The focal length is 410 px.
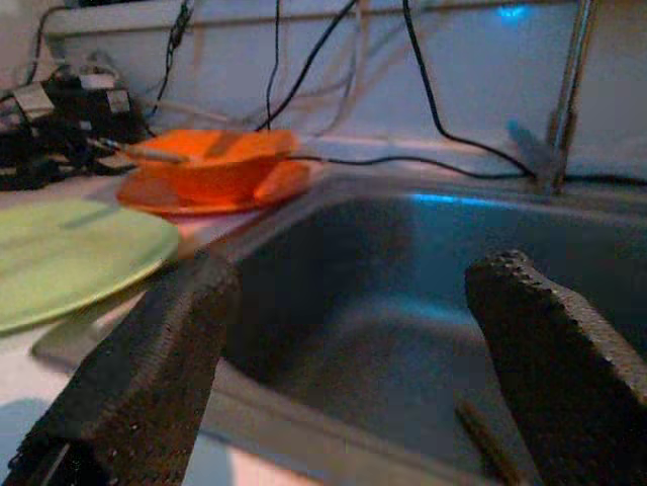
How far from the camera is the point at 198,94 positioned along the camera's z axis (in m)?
0.666

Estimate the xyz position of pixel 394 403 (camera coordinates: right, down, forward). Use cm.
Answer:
(7.5, 16.6, 40.7)

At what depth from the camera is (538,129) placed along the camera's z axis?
466mm

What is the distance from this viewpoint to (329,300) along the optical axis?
479 millimetres

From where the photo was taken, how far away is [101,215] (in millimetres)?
395

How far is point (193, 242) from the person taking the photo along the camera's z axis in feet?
1.168

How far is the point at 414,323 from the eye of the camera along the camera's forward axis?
499 mm

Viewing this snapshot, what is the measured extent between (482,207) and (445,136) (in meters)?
0.092

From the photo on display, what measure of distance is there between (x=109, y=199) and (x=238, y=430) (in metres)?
0.394

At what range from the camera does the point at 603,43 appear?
413 millimetres

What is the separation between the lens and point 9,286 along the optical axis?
0.278 m

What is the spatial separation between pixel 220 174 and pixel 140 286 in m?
0.152

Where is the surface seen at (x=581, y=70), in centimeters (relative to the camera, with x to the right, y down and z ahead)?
(26.7, -17.2, 40.8)

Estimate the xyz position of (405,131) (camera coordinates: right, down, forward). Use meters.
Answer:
(0.116, -0.147, 0.550)

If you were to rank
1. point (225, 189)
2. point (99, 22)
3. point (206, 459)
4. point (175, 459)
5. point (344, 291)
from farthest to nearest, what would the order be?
point (99, 22) → point (344, 291) → point (225, 189) → point (206, 459) → point (175, 459)

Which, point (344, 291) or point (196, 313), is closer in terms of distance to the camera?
point (196, 313)

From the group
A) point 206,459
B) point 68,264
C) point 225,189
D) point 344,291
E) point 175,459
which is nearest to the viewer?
point 175,459

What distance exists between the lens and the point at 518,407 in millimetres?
82

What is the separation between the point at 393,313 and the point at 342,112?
0.288 metres

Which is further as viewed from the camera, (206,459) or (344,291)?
(344,291)

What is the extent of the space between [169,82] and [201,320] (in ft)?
2.338

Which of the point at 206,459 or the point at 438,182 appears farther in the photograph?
the point at 438,182

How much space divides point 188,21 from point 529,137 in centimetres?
49.7
